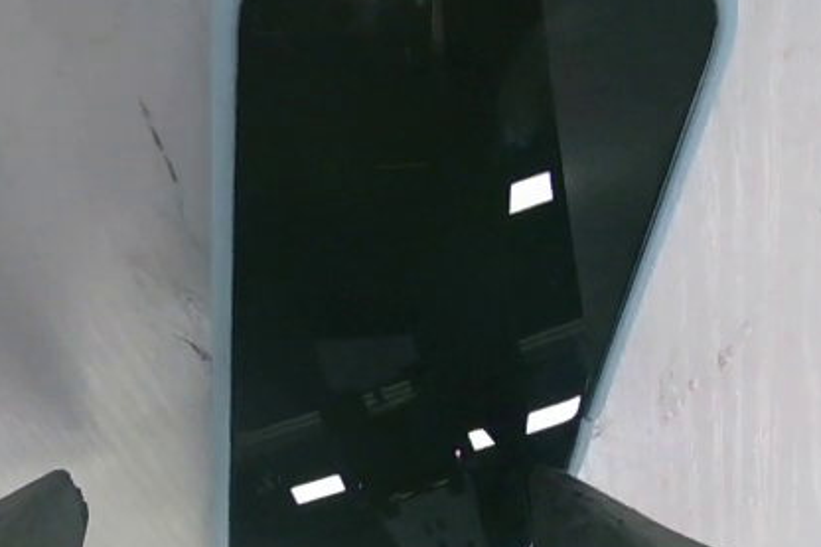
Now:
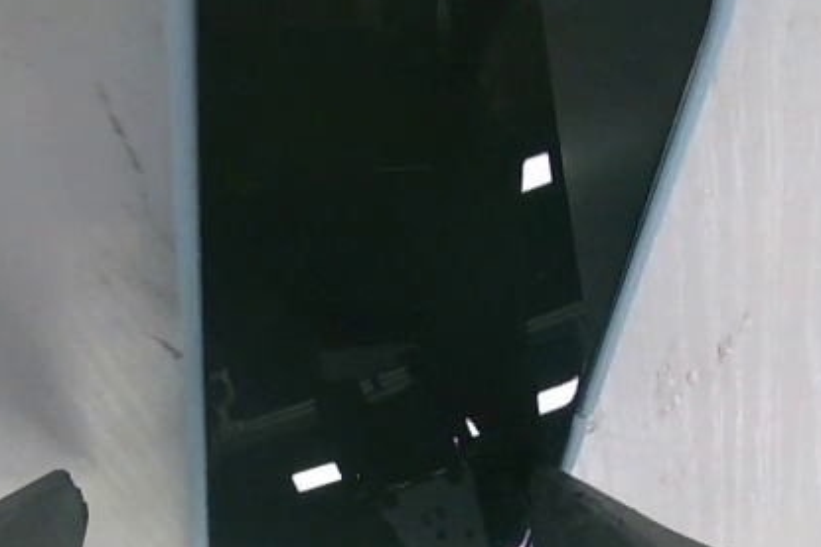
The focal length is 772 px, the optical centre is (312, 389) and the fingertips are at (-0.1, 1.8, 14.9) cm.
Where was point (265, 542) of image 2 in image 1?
[283, 538]
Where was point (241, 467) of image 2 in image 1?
[263, 465]
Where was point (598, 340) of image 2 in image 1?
[603, 353]
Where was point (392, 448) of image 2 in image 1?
[394, 458]
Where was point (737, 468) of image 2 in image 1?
[736, 474]
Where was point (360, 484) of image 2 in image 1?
[362, 494]
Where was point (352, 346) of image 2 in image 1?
[356, 359]
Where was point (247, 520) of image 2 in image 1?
[266, 517]
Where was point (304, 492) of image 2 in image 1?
[304, 504]
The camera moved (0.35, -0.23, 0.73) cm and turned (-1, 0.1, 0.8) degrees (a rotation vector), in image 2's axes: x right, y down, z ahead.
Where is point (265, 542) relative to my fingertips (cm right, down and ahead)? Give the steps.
Match in image 1: (283, 538)
Lens distortion: small
Without the rotation = (283, 538) rotated by (1, -0.1, -0.8) degrees = (284, 524)
Shift in x = 284 - 265 = 19 px
Pixels from centre = 284 - 312 = -28 px
Depth = (focal length * move right - pixels from centre * move ahead) / shift = (772 * 0.35 - (-28) * 0.73) / 19 = (270.2 - (-20.44)) / 19 = 290.64 / 19 = 15.3 cm
Right of the camera = (x - centre x) * depth / focal length = (265 - 312) * 15.3 / 772 = -0.9 cm
Down from the camera = (y - centre y) * depth / focal length = (542 - 389) * 15.3 / 772 = 3.0 cm
Offset = (right, down, depth) - fingertips = (-0.9, 3.0, 15.3) - (-0.1, 1.8, 14.9) = (-0.8, 1.2, 0.4) cm
Between the fingers? maybe
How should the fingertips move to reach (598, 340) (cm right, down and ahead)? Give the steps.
Match in image 1: (603, 353)
Lens distortion: small
Without the rotation = (603, 353) rotated by (1, -0.1, -0.8) degrees = (601, 335)
Shift in y = 335 - 340 = -5 px, too small to triangulate
Depth: about 13.7 cm
Right of the camera = (x - centre x) * depth / focal length = (598 - 312) * 13.7 / 772 = 5.1 cm
Down from the camera = (y - centre y) * depth / focal length = (340 - 389) * 13.7 / 772 = -0.9 cm
Offset = (right, down, depth) - fingertips = (5.1, -0.9, 13.7) - (-0.1, 1.8, 14.9) = (5.2, -2.7, -1.2) cm
Between the fingers? no
